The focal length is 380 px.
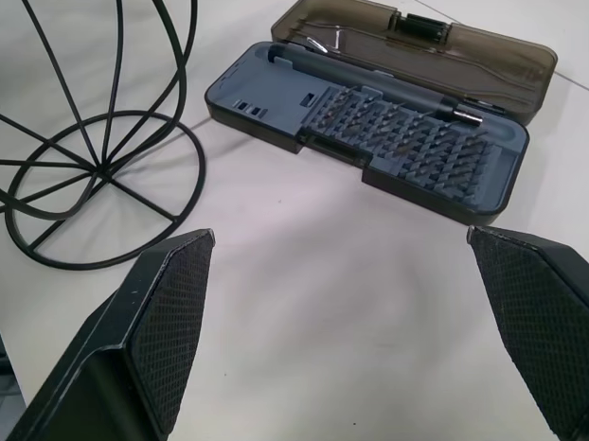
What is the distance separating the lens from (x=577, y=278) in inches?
2.66

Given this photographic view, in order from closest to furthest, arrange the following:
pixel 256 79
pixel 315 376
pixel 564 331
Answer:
pixel 564 331, pixel 315 376, pixel 256 79

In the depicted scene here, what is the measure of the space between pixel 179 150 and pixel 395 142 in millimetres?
149

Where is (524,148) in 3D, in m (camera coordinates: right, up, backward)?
(0.143, 0.045, -0.233)

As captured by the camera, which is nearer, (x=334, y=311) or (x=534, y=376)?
(x=534, y=376)

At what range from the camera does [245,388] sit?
0.18m

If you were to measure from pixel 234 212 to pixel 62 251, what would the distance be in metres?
0.11

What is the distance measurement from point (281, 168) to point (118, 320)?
0.20 m

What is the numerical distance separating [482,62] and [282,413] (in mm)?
284

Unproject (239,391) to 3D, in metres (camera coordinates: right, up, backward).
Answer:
(-0.026, -0.081, -0.178)

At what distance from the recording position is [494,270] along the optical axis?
0.301ft

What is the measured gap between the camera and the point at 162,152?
0.27 metres

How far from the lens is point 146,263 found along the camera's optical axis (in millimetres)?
74

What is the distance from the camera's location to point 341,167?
254 millimetres

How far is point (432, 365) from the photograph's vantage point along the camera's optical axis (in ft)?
0.59

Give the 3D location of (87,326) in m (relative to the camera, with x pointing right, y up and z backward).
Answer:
(-0.034, -0.018, -0.061)

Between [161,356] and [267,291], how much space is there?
139mm

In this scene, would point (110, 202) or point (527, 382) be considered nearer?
point (527, 382)

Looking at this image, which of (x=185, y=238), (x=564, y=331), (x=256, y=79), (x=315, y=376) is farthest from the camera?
(x=256, y=79)

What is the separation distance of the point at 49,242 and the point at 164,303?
0.20 metres

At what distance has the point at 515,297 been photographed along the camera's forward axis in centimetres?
8.2

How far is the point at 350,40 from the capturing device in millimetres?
320

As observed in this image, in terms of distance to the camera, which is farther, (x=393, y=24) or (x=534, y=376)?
(x=393, y=24)
